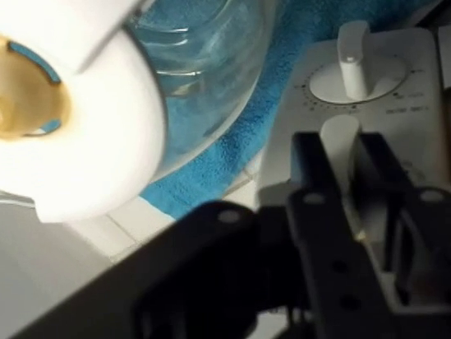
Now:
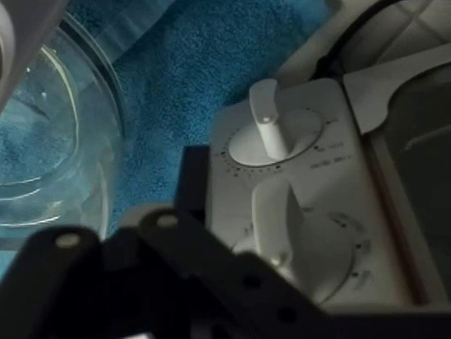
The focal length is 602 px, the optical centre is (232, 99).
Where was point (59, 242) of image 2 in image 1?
on the gripper
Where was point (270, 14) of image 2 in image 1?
out of view
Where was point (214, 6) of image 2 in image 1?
out of view
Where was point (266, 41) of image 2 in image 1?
out of view
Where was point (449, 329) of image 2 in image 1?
on the gripper
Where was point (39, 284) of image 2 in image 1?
on the gripper
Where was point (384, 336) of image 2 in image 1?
on the gripper
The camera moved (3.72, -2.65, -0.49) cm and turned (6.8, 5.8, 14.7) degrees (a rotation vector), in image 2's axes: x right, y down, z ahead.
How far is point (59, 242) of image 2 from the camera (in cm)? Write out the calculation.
Match in image 1: it moves with the camera, so can't triangulate
Estimated depth ≈ 11.0 cm
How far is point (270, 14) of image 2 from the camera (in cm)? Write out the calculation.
Match in image 1: out of view, so can't triangulate
Estimated depth ≈ 28.6 cm
